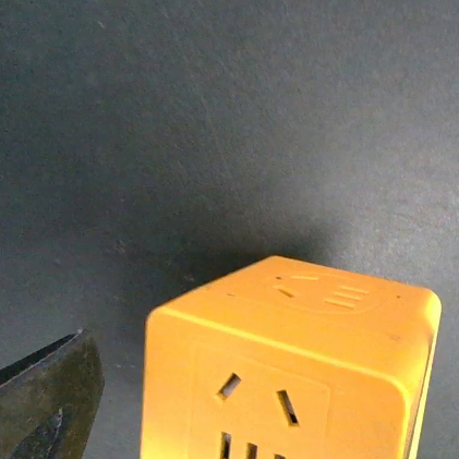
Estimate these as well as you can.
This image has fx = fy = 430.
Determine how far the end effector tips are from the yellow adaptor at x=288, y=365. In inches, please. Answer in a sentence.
Measured from the fingertips, the yellow adaptor at x=288, y=365 is 0.5 in away.
